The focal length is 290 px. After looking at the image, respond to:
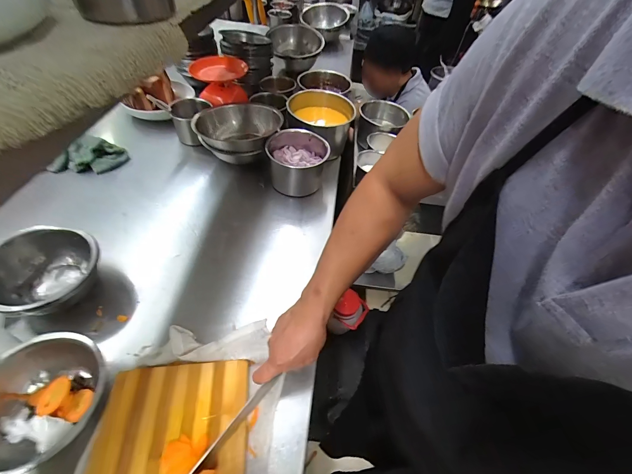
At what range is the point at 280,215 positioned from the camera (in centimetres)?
72.0

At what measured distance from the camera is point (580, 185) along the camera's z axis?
173mm

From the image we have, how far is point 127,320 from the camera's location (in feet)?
1.778

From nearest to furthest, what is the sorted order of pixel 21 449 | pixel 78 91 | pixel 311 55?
1. pixel 78 91
2. pixel 21 449
3. pixel 311 55

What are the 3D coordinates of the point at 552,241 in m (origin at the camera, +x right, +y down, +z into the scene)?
(0.155, 0.003, 0.191)

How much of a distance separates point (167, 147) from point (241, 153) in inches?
10.86

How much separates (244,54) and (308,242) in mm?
710

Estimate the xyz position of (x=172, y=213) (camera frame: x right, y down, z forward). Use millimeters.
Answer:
(-346, -57, 706)

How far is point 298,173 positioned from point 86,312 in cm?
53.7

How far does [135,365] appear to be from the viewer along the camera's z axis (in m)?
0.485

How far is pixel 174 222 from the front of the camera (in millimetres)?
690

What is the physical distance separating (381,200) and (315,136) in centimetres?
47.6

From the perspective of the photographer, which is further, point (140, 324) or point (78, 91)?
point (140, 324)

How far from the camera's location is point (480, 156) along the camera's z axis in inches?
9.21

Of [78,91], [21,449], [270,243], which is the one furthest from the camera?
[270,243]

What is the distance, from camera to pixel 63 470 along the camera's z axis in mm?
406

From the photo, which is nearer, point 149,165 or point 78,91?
point 78,91

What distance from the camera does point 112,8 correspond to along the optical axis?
0.341 metres

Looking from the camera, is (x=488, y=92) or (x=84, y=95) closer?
(x=488, y=92)

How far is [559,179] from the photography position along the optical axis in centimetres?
18.0

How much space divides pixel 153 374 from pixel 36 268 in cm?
32.5

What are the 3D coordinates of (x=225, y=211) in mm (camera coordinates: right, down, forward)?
(-213, -60, 689)

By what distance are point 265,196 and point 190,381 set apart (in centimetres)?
44.5
